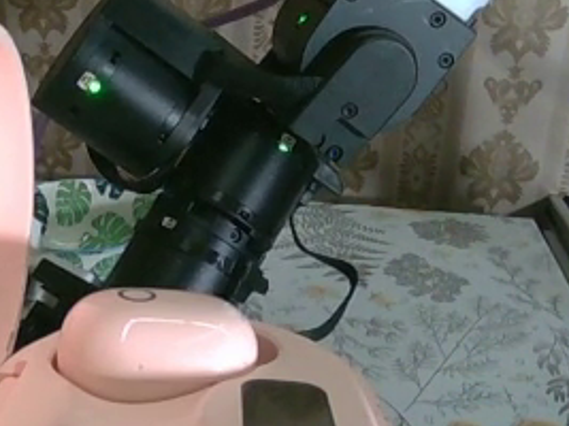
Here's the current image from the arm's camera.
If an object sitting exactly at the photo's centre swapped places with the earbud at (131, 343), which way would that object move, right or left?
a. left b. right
a. left
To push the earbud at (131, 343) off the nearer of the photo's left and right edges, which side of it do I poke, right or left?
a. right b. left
a. right
